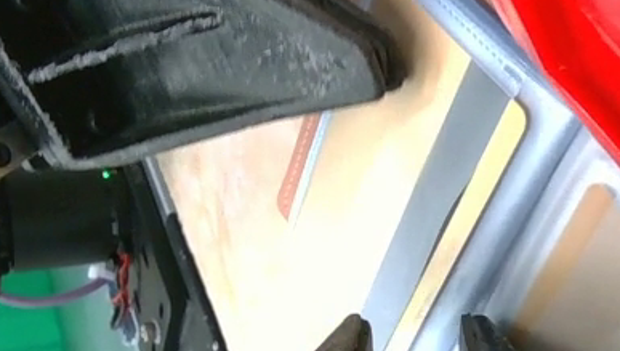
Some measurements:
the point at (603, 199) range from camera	11.5 centimeters
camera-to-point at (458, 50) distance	15.0 centimeters
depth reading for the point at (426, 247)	16.6 centimeters
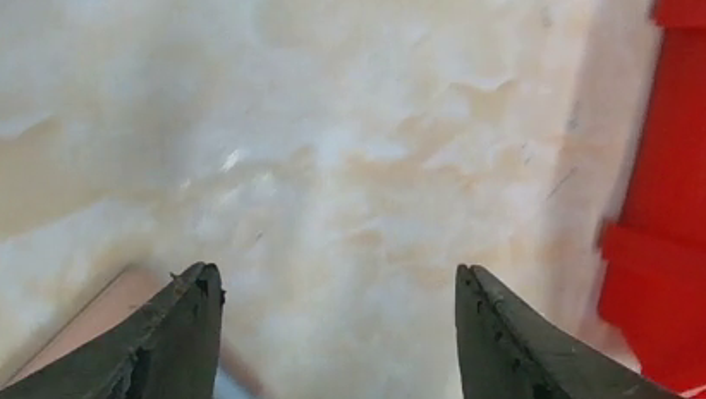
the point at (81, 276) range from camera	19.2 centimeters
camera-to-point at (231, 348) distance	21.8 centimeters
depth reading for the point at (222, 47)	19.9 centimeters
